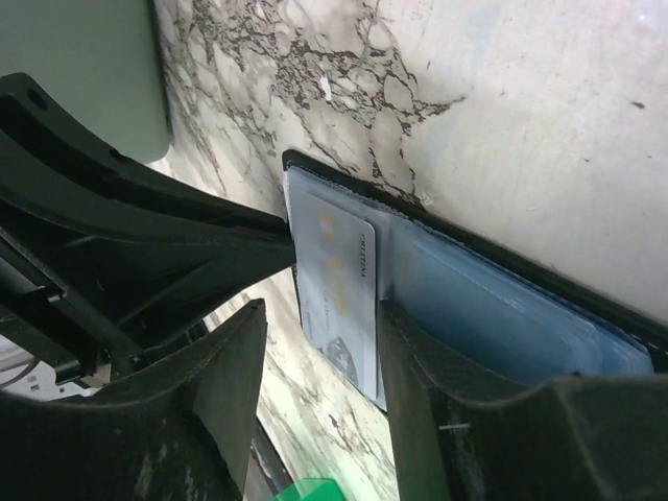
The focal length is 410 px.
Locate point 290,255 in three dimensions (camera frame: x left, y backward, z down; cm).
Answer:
(2.2, -19.0, 0.1)

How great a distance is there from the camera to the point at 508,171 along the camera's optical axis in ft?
0.312

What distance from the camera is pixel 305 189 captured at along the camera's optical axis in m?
0.164

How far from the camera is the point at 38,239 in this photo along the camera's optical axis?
0.129 m

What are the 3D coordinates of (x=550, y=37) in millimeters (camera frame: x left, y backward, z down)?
(-41, -78, -42)

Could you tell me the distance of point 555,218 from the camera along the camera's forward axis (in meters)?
0.090

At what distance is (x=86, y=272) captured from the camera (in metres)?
0.147

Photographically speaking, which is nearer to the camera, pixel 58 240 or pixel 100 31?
pixel 58 240

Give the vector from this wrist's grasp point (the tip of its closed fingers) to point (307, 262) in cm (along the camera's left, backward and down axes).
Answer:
(0.8, -3.5, -1.5)

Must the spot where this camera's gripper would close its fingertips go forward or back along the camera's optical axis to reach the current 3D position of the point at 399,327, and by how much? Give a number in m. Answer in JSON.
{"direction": "back", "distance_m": 0.038}

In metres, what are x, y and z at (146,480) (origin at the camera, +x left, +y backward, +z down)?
(0.029, -0.061, 0.035)

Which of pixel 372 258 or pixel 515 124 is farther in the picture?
pixel 372 258

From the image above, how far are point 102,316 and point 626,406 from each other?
0.543ft

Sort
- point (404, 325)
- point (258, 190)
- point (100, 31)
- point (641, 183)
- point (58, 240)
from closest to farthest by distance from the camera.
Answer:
point (641, 183) < point (404, 325) < point (58, 240) < point (258, 190) < point (100, 31)

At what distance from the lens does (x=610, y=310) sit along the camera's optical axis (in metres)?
0.084

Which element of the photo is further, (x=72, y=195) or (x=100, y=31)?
(x=100, y=31)

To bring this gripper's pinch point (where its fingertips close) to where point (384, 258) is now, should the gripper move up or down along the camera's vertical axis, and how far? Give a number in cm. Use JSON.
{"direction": "up", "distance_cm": 1.8}

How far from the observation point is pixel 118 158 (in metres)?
0.162

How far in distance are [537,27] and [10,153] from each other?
0.468ft

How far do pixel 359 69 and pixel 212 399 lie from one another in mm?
101

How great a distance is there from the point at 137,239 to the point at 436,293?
103 mm

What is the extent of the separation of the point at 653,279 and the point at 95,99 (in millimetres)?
311

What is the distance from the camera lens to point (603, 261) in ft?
0.276

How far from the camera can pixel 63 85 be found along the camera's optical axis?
25.0cm

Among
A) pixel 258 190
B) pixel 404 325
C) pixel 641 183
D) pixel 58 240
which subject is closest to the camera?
pixel 641 183

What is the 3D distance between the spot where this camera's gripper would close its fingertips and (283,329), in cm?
13.0
